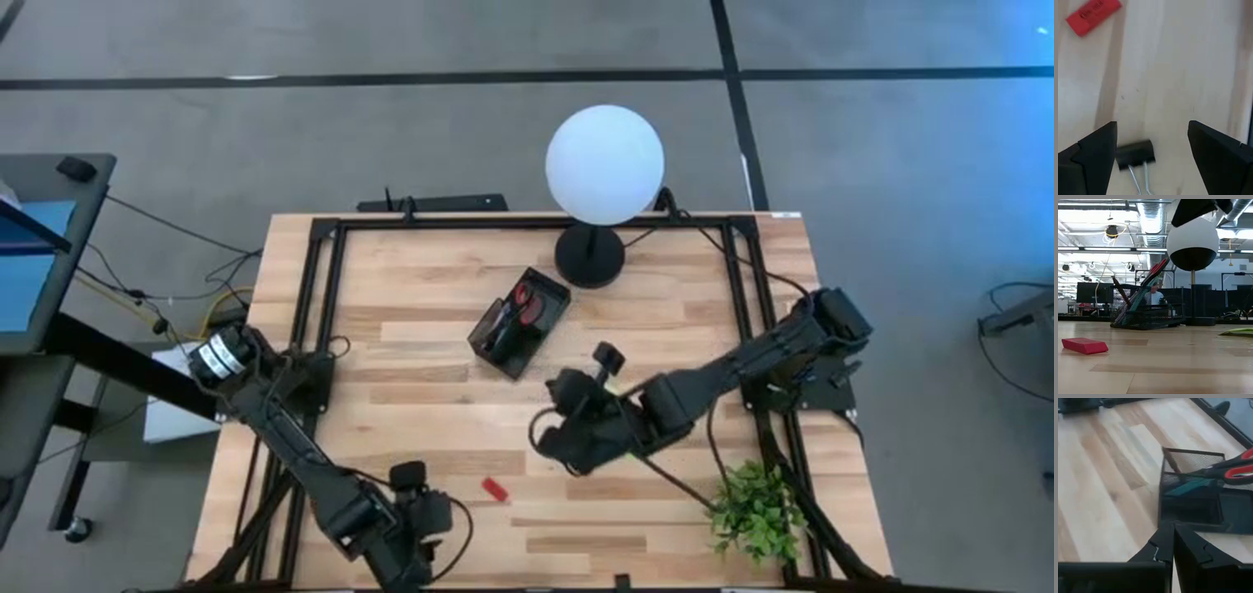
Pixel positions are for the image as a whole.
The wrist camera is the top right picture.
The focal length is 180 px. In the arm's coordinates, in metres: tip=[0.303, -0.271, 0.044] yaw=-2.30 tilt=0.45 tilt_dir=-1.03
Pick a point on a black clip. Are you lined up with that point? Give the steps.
Black clip: at (1135, 154)
Spot straight below the gripper: (1141, 125)
Error right in the picture ≈ -0.006 m
Error up in the picture ≈ -0.025 m
Picture right, in the arm's axes = (cos(yaw), sin(yaw)) = (cos(-2.30), sin(-2.30)) = (-0.666, -0.746)
Picture up, in the arm's axes = (-sin(yaw), cos(yaw)) = (0.746, -0.666)
Move = error right × picture right + error up × picture up = -0.006 × (-0.666, -0.746) + (-0.025) × (0.746, -0.666) = (-0.015, 0.021) m
Target = tip + move = (0.303, -0.271) + (-0.015, 0.021) = (0.288, -0.250) m
Distance to move = √((-0.015)² + 0.021²) = 0.026 m
Lined up (within 0.02 m)? 0.026 ≥ 0.02, so no
